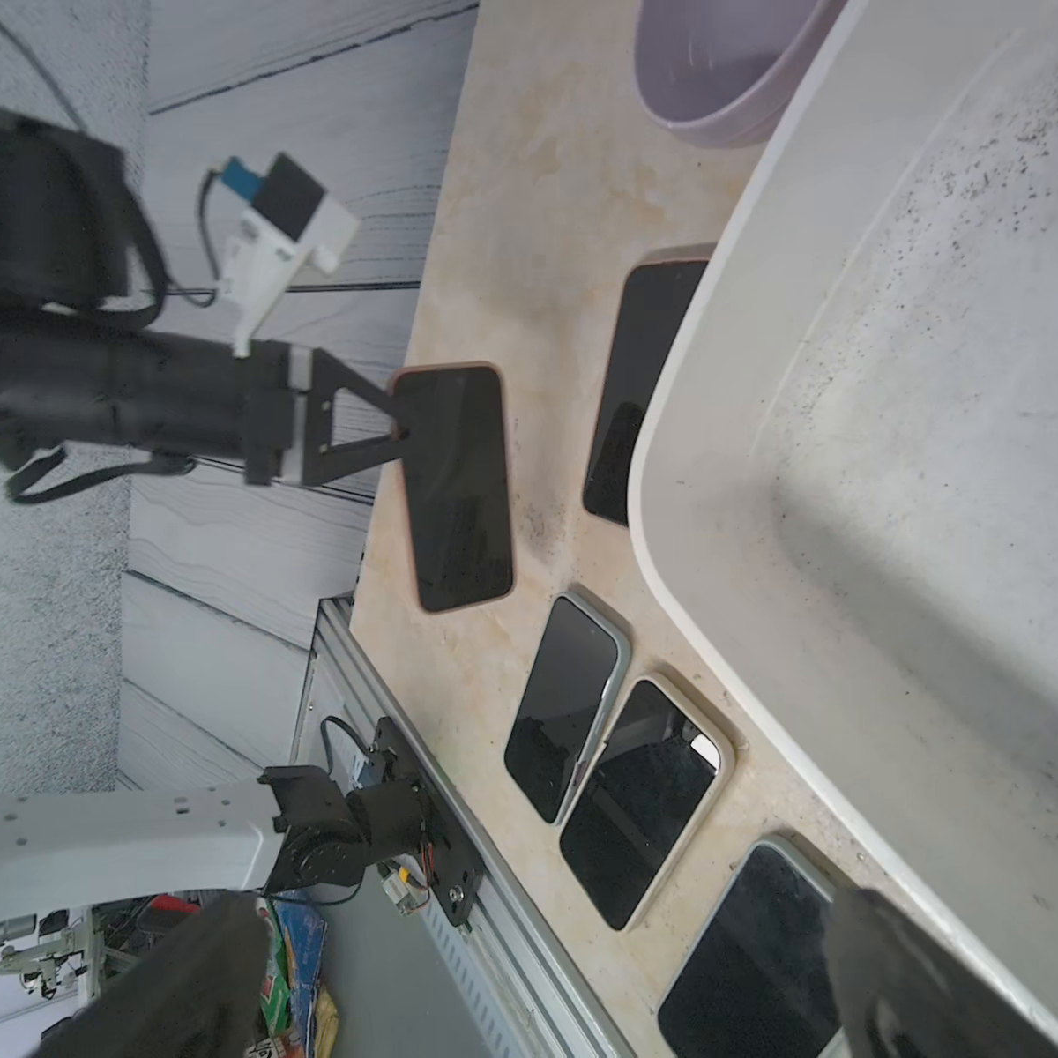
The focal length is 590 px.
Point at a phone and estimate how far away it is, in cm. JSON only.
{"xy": [668, 758], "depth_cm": 34.8}
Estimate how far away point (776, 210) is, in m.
0.242
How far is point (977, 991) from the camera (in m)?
0.068
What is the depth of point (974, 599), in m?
0.240
